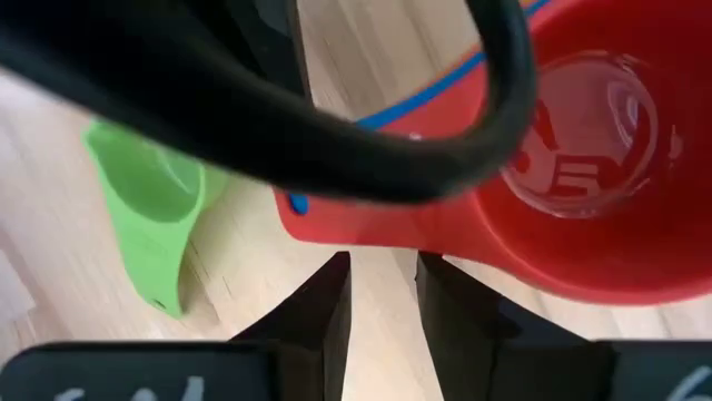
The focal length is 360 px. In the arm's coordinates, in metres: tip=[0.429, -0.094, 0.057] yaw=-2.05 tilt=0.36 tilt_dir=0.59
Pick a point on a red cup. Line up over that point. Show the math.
Red cup: at (614, 98)
Spot straight below the gripper: (415, 223)
Gap right in the image ≈ 0.068 m
Gap up in the image ≈ 0.051 m
Image right, in the arm's axes = (cos(yaw), sin(yaw)) = (cos(-2.05), sin(-2.05)) = (-0.461, -0.887)
Image up, in the arm's axes = (-sin(yaw), cos(yaw)) = (0.887, -0.461)
Move = gap right · image right + gap up · image up = 0.068 · (-0.461, -0.887) + 0.051 · (0.887, -0.461) = (0.014, -0.084) m
Target = tip + move = (0.429, -0.094) + (0.014, -0.084) = (0.443, -0.178) m
Distance to move = √(0.014² + (-0.084)²) = 0.085 m
Lined up before the move (within 0.02 m)? 0.085 ≥ 0.02, so no
